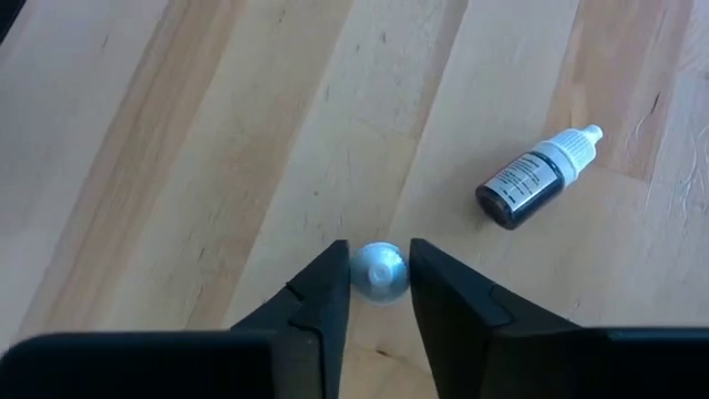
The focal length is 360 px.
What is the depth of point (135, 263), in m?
0.136
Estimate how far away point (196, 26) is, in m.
0.152
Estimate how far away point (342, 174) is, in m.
0.138
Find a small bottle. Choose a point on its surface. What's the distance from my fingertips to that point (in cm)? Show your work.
Where the fingertips would meet: at (386, 259), depth ≈ 10.9 cm
Small bottle: at (540, 173), depth ≈ 12.0 cm
Ahead = object depth − fingertip depth = 12.0 − 10.9 = 1.1 cm
Right of the fingertips ≈ 5.3 cm
Down from the fingertips ≈ -2.7 cm
Distance = √(ahead² + right² + down²) = √(1.1² + 5.3² + (-2.7)²) = 6.0 cm
